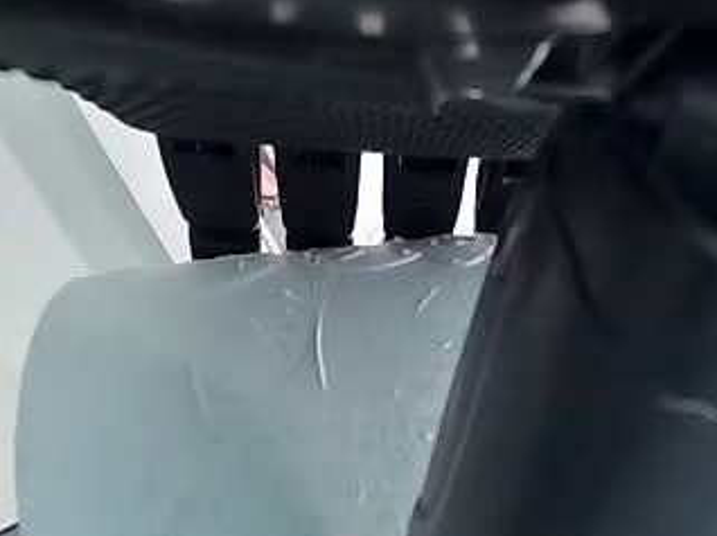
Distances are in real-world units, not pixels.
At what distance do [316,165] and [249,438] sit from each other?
1.99 inches

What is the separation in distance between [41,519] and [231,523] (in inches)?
1.03

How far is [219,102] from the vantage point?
83 mm

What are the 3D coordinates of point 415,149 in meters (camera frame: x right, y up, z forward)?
(0.008, 0.016, 0.095)

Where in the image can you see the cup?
(224, 453)

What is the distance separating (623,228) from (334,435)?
0.060m

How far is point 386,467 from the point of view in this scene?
9.5 centimetres

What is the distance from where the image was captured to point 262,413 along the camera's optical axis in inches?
3.98

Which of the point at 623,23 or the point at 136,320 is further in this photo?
the point at 136,320

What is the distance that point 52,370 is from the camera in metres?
0.105

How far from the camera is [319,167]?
0.412 feet

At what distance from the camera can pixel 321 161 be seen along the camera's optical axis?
125mm

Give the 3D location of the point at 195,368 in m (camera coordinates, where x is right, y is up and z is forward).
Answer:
(-0.024, -0.015, 0.105)

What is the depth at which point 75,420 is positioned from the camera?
0.335ft

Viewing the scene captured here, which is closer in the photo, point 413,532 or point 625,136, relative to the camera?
point 625,136

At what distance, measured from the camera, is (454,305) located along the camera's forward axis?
10.2cm

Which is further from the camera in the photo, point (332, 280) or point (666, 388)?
point (332, 280)

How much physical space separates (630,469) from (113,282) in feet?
0.292
